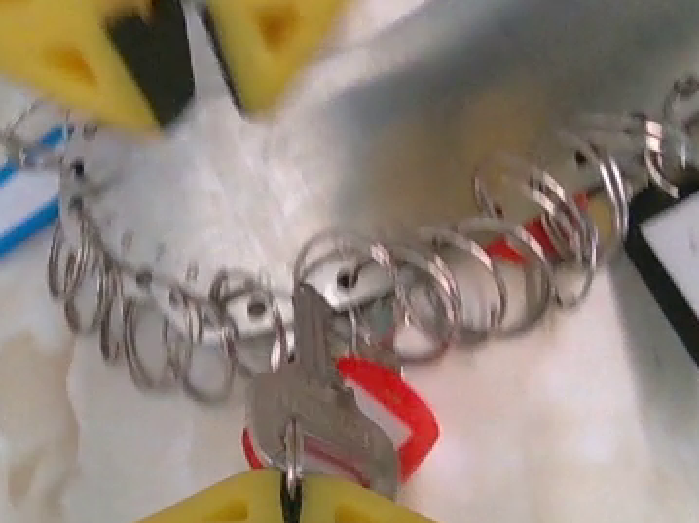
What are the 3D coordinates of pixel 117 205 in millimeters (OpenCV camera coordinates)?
(-54, -13, 175)

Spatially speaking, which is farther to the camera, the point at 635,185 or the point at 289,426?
the point at 635,185

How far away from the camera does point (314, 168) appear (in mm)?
160

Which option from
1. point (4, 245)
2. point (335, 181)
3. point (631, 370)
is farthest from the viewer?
point (4, 245)

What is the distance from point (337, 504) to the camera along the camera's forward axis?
0.084 m

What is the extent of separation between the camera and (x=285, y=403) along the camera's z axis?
119mm

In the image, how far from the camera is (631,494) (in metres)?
0.130

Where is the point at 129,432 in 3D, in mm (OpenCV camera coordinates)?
(-48, 37, 163)

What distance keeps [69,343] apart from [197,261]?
3.8 centimetres

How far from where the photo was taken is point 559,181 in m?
0.142

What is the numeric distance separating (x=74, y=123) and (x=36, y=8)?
0.380ft

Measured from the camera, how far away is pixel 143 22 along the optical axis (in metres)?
0.085

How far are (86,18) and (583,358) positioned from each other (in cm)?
10.0

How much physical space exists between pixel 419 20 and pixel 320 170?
37 millimetres

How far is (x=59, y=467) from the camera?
168 mm

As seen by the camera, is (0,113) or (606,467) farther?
(0,113)

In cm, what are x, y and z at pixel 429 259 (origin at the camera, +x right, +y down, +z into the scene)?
(1.5, 0.0, 14.8)

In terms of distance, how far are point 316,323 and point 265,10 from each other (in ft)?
0.251

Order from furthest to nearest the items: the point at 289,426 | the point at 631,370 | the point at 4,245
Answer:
the point at 4,245 > the point at 631,370 > the point at 289,426

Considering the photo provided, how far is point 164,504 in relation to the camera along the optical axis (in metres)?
0.158

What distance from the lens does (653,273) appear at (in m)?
0.129
